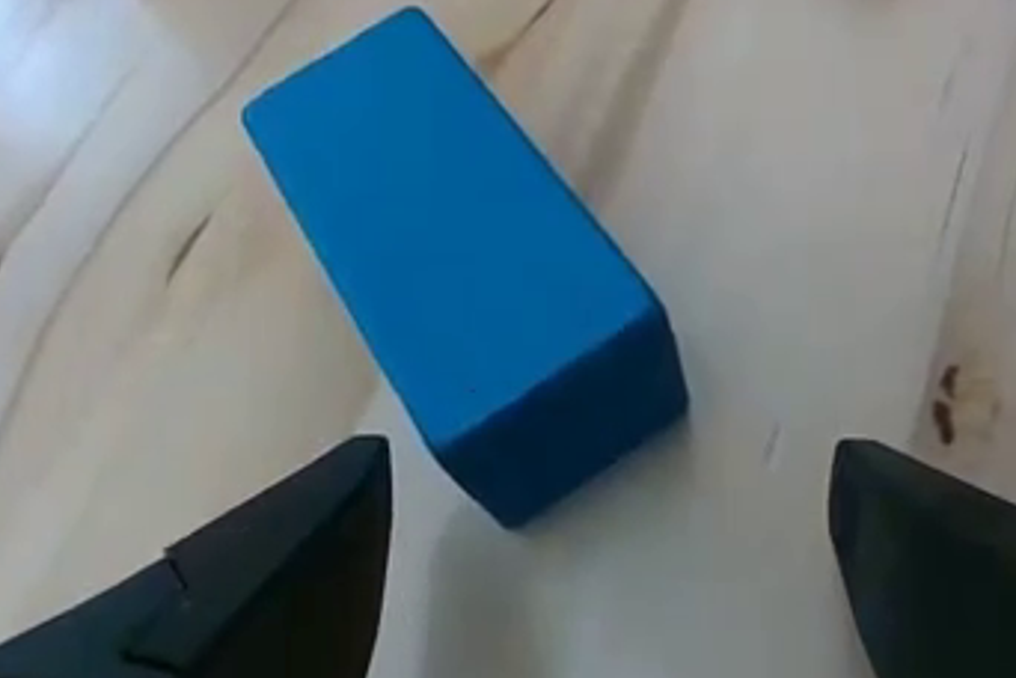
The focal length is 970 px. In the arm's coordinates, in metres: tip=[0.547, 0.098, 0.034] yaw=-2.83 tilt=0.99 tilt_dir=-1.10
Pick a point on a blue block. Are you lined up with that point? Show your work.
Blue block: pixel (467, 266)
Going straight down, the gripper lands at: (637, 531)
Offset right in the image ~ -0.013 m
Offset up in the image ~ 0.020 m
Image right, in the arm's axes = (cos(yaw), sin(yaw)) = (cos(-2.83), sin(-2.83)) = (-0.952, -0.307)
Image up, in the arm's axes = (-sin(yaw), cos(yaw)) = (0.307, -0.952)
Move = offset right * image right + offset up * image up = -0.013 * (-0.952, -0.307) + 0.020 * (0.307, -0.952) = (0.019, -0.015) m
Target = tip + move = (0.547, 0.098) + (0.019, -0.015) = (0.566, 0.083) m
Length of the move = sqrt(0.019**2 + (-0.015)**2) = 0.024 m
Lined up (within 0.02 m)? 0.024 >= 0.02, so no
